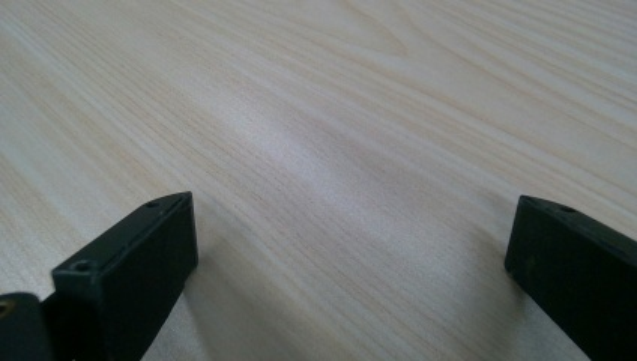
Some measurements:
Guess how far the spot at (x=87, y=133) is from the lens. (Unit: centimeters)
Looks like 11.9 cm.
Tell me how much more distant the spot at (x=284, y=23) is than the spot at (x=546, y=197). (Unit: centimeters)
Something like 3.8 cm.
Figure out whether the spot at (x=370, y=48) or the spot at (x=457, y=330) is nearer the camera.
It looks like the spot at (x=457, y=330) is nearer.
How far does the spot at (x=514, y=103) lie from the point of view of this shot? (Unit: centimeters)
I'd estimate 12.4 cm.
